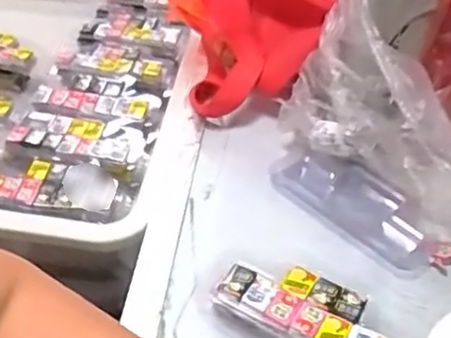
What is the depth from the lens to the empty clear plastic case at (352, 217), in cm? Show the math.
Edges: (278, 160), (428, 265)
Actual size across the line of sight ≈ 14.2 cm
Apparent size = √((428 − 278)² + (265 − 160)²) = 183 px
Focal length ≈ 640 px
Depth = focal length × actual size ÷ apparent size = 640 × 14.2 ÷ 183 = 49.7 cm
